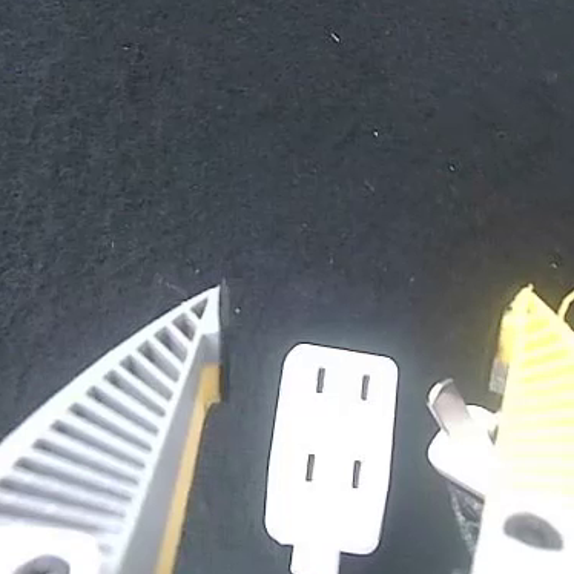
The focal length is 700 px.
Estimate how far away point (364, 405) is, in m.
0.182
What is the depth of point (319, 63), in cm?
24.8
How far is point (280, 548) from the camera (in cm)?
18.3
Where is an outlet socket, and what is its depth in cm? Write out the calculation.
Location: (332, 451)
Endpoints: (268, 456), (390, 473)
Span in the image = sqrt((390 - 268)^2 + (473 - 456)^2) = 123 px
True span ≈ 3.1 cm
Depth = focal length * true span / span in the image = 700 * 3.1 / 123 = 17.6 cm
